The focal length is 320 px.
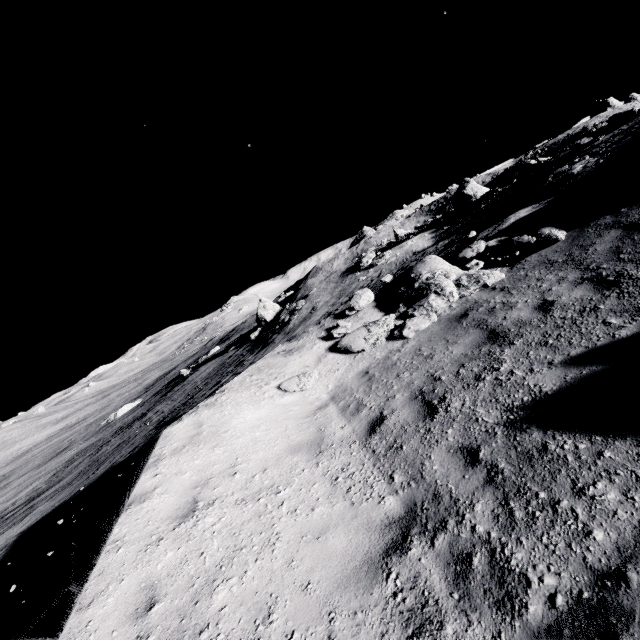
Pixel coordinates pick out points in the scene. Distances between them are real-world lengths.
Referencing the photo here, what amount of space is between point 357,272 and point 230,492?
1192 inches

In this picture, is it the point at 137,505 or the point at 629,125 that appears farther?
the point at 629,125

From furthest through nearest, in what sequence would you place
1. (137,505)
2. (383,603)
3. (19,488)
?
(19,488)
(137,505)
(383,603)

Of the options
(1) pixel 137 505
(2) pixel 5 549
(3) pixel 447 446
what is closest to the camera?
(3) pixel 447 446

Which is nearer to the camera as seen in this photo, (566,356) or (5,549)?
(566,356)

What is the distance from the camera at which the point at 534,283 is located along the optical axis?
298 inches

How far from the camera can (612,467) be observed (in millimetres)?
3131

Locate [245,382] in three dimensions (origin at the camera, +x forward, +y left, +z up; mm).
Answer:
(9203, 2143, -1797)

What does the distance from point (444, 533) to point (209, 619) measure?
257 centimetres

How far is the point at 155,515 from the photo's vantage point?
4879mm

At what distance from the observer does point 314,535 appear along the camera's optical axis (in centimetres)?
393

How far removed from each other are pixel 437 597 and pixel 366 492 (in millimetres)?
1593

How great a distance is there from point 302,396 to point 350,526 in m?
4.48

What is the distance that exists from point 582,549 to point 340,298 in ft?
91.9

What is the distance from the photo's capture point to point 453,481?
13.0 ft

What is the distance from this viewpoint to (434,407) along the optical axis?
5445 millimetres

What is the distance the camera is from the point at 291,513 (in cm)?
440

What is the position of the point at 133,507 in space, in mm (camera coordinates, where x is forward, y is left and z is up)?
(5121, 2985, -3001)

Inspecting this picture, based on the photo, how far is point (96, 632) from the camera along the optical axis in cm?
334

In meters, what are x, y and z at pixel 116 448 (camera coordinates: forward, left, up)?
(31.22, 19.85, -12.54)

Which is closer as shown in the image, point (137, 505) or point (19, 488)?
point (137, 505)

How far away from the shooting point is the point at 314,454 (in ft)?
18.6

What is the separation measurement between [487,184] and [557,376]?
208ft
